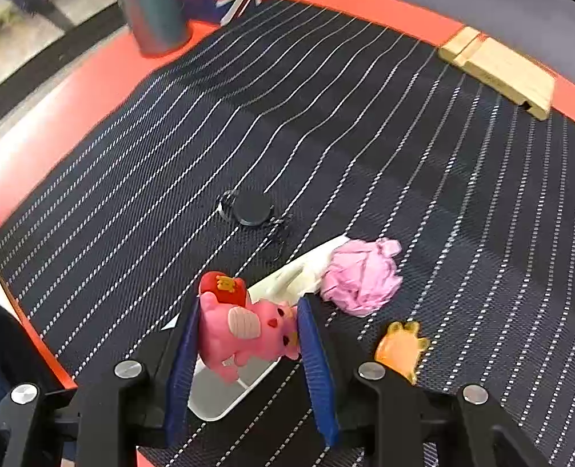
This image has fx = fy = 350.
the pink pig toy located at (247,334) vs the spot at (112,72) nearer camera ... the pink pig toy located at (247,334)
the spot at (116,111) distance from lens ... 0.29 meters
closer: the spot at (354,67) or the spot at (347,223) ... the spot at (347,223)
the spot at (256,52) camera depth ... 0.31 meters
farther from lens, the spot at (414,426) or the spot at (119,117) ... the spot at (119,117)
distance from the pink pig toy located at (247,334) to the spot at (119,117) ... 0.26 meters
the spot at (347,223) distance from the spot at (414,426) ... 0.16 meters
